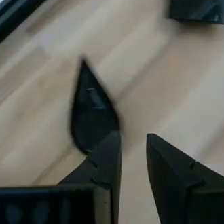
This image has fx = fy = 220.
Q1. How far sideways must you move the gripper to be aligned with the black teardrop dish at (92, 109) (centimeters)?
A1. 3.2 centimeters to the left or so.

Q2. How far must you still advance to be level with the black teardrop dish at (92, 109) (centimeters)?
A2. 9.7 centimeters from the fingertips.

